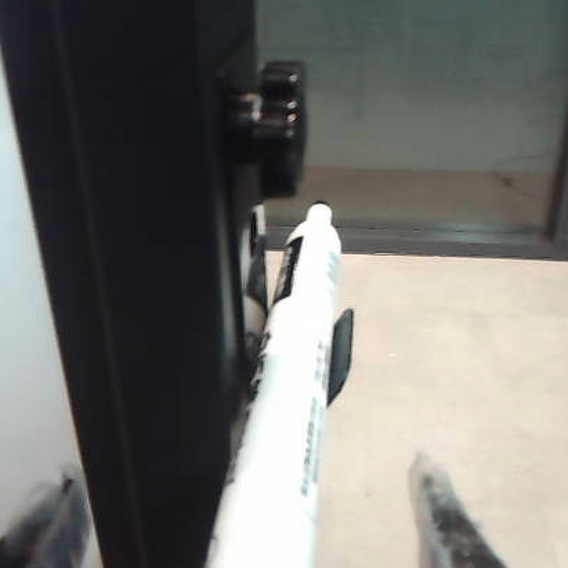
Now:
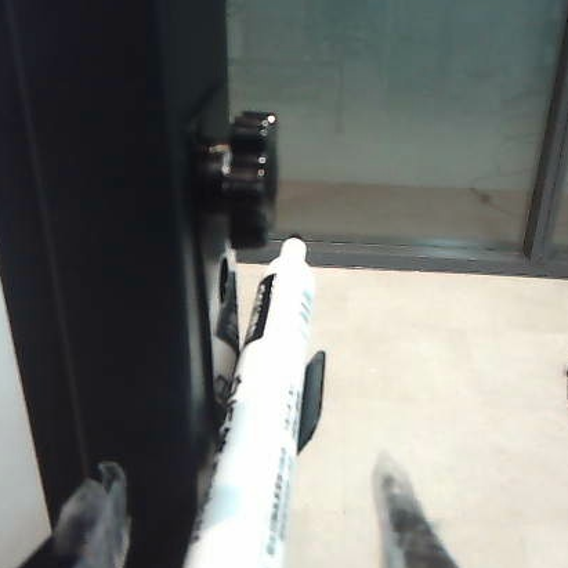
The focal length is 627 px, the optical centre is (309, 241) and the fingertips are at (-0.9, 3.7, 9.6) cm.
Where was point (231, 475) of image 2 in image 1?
[263, 422]
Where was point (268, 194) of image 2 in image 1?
[298, 141]
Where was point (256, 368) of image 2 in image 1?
[285, 323]
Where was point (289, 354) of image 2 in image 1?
[317, 310]
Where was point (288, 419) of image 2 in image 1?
[318, 371]
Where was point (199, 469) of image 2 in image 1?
[232, 420]
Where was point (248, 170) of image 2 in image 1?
[278, 116]
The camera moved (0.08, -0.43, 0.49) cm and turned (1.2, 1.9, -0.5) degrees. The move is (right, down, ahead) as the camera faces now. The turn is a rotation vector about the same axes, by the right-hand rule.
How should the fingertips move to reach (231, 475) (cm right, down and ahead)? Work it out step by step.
In image 1: (263, 422)
Lens distortion: small
Without the rotation = (263, 422) rotated by (-1.2, -1.9, 0.5) degrees = (240, 436)
Disparity in y = 436 − 475 = -39 px
Pixels from centre = 436 − 241 = 195 px
Depth = (focal length × move down − pixels from centre × move ahead) / disparity = (627 × (-0.43) − 195 × 0.49) / (-39) = (-269.61 − 95.55) / (-39) = -365.16 / (-39) = 9.4 cm
Right of the camera = (x − centre x) × depth / focal length = (231 − 309) × 9.4 / 627 = -1.2 cm
Down from the camera = (y − centre y) × depth / focal length = (475 − 241) × 9.4 / 627 = 3.5 cm
Offset = (right, down, depth) − fingertips = (-1.2, 3.5, 9.4) − (-0.9, 3.7, 9.6) = (-0.3, -0.2, -0.2) cm
Between the fingers? yes
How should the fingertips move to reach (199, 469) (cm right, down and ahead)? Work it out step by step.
In image 1: (232, 420)
Lens distortion: small
Without the rotation = (232, 420) rotated by (-1.2, -1.9, 0.5) degrees = (209, 434)
Disparity in y = 434 − 469 = -35 px
Pixels from centre = 434 − 241 = 193 px
Depth = (focal length × move down − pixels from centre × move ahead) / disparity = (627 × (-0.43) − 193 × 0.49) / (-35) = (-269.61 − 94.57) / (-35) = -364.18 / (-35) = 10.4 cm
Right of the camera = (x − centre x) × depth / focal length = (199 − 309) × 10.4 / 627 = -1.8 cm
Down from the camera = (y − centre y) × depth / focal length = (469 − 241) × 10.4 / 627 = 3.8 cm
Offset = (right, down, depth) − fingertips = (-1.8, 3.8, 10.4) − (-0.9, 3.7, 9.6) = (-0.9, 0.1, 0.8) cm
Between the fingers? maybe
